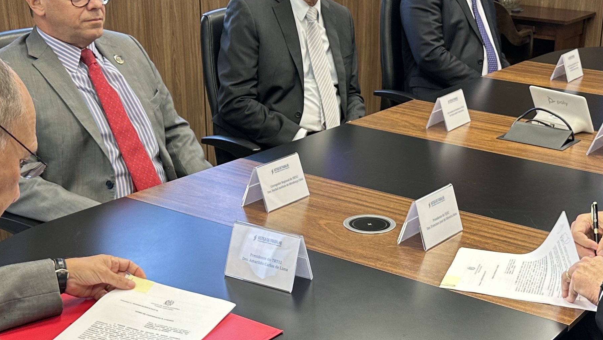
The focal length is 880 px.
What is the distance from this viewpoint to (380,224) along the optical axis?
79.4 inches

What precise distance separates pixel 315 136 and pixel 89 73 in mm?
686

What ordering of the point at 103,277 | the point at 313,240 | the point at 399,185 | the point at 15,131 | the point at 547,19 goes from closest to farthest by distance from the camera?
the point at 15,131 < the point at 103,277 < the point at 313,240 < the point at 399,185 < the point at 547,19

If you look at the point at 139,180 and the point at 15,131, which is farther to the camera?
the point at 139,180

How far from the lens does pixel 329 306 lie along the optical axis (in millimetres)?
1602

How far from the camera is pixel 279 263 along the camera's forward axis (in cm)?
166

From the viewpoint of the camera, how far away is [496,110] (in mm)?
3115

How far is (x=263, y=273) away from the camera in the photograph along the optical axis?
5.52ft

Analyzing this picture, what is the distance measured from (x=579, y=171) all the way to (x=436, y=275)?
873 millimetres

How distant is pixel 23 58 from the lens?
8.30ft

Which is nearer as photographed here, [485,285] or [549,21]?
[485,285]

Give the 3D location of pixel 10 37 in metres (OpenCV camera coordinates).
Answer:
(-0.86, -0.39, 2.76)

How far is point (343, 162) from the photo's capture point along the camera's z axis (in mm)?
2500

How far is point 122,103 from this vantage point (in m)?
2.70

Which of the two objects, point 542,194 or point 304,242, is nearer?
point 304,242

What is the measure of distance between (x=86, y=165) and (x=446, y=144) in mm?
1056

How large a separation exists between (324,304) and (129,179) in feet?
3.91

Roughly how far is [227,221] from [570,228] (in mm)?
774

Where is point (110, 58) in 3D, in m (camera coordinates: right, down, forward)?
(-0.57, -0.33, 2.76)

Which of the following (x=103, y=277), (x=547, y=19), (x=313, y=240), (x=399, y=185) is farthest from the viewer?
(x=547, y=19)

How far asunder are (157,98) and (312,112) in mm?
752

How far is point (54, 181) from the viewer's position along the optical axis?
2.55 meters

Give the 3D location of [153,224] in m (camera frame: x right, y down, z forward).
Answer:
(-0.33, 0.12, 2.01)
